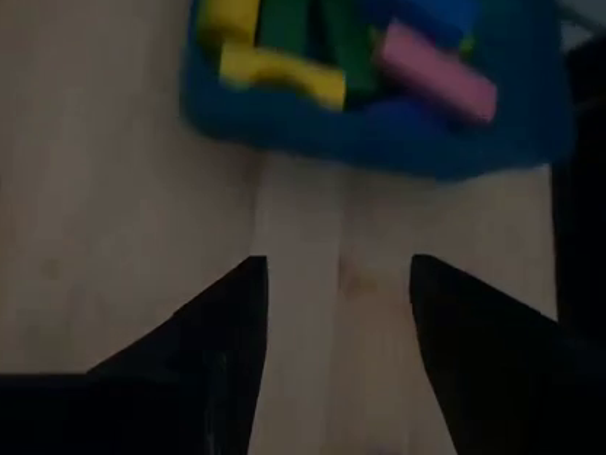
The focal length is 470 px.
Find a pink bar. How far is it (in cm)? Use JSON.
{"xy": [427, 69], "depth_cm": 24.2}
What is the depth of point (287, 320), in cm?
22.0
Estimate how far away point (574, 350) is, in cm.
6.3
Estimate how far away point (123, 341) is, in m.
0.192
